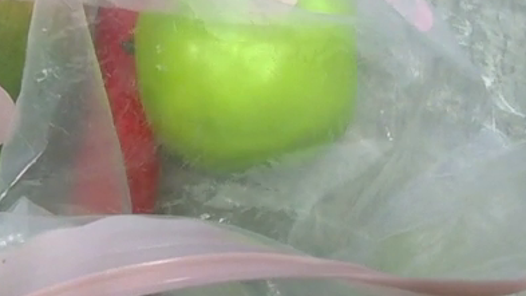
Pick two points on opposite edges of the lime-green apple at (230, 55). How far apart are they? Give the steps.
Physical span ~ 6.3 cm
Opposite edges: (136, 62), (355, 48)
Span in the image = sqrt((355 - 136)**2 + (62 - 48)**2) = 219 px
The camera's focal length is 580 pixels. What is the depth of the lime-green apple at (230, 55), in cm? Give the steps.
Depth = focal length * physical span / span in the image = 580 * 6.3 / 219 = 16.7 cm
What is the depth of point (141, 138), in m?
0.17
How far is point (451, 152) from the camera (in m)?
0.25
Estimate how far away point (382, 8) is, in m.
0.27
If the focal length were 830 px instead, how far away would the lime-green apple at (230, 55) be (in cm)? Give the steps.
Depth = focal length * physical span / span in the image = 830 * 6.3 / 219 = 23.9 cm
